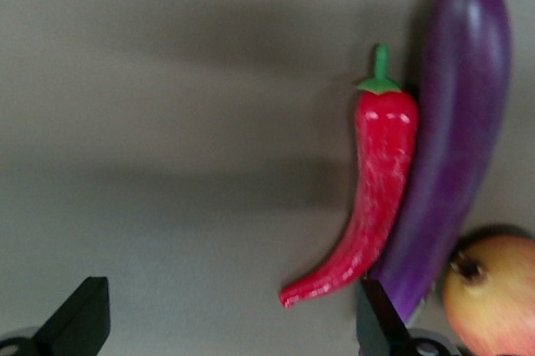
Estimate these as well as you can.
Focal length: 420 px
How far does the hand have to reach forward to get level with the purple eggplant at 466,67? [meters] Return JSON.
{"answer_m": 0.025}

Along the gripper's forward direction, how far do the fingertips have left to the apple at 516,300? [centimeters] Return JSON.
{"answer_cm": 4.9}

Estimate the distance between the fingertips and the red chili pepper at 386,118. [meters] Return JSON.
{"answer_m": 0.104}

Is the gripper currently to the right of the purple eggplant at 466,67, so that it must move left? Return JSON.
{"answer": false}

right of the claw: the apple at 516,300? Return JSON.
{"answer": true}

